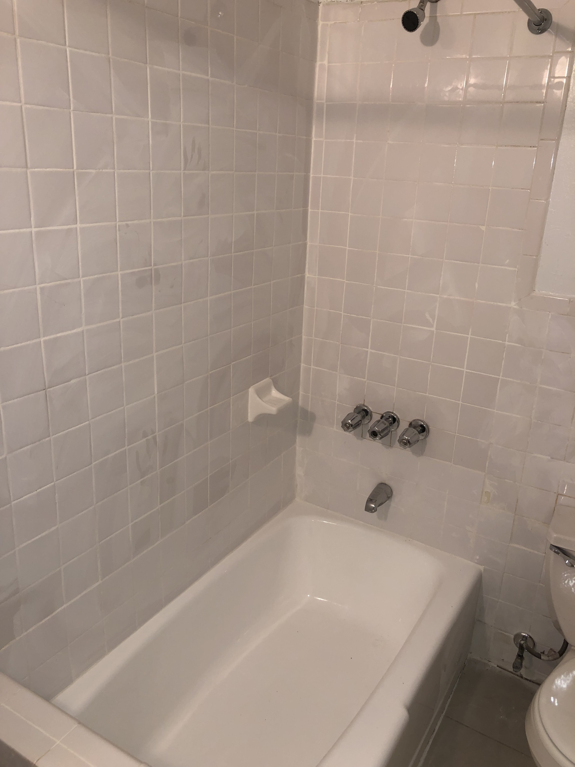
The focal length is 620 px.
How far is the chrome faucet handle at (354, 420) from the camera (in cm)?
212.1
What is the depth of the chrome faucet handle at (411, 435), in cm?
201.8
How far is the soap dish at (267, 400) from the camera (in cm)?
201.7
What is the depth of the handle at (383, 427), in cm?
206.9
